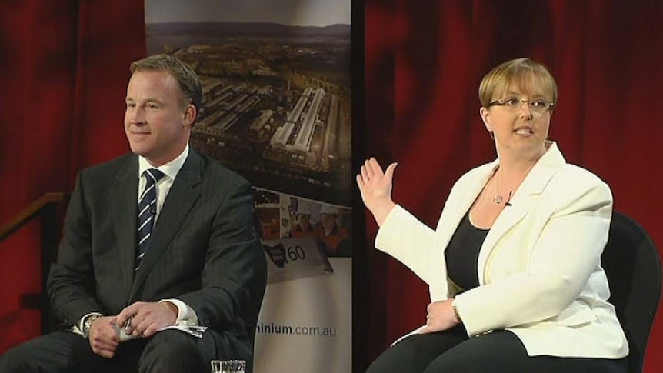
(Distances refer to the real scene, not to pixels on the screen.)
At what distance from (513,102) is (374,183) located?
76 centimetres

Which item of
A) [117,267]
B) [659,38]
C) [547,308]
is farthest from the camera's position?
[659,38]

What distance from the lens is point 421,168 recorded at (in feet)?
30.3

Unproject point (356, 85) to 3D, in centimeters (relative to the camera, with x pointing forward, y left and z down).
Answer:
(936, -11, -43)

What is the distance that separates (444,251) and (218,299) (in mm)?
667

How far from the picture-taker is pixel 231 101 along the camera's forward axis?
939 centimetres

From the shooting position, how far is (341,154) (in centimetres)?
917

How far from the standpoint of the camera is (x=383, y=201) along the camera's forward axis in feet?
21.0

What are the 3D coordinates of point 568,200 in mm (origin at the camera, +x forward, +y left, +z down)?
(5496, -599, 35)

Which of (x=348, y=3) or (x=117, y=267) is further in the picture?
(x=348, y=3)

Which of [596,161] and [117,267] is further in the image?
[596,161]

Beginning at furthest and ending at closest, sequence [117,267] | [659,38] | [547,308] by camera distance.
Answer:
[659,38] > [117,267] > [547,308]

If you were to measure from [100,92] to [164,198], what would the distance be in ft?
12.0

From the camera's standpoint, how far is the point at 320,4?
9.23 m

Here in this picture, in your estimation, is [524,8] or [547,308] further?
[524,8]

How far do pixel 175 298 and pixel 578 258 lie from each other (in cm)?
133

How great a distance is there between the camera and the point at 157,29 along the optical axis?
31.4 feet

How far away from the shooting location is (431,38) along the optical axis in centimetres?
920

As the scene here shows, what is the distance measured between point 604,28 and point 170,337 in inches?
128

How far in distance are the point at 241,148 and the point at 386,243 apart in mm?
3113

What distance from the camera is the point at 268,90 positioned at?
9320mm

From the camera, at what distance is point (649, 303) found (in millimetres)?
5547

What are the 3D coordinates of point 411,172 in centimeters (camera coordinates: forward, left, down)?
(927, -34, -6)
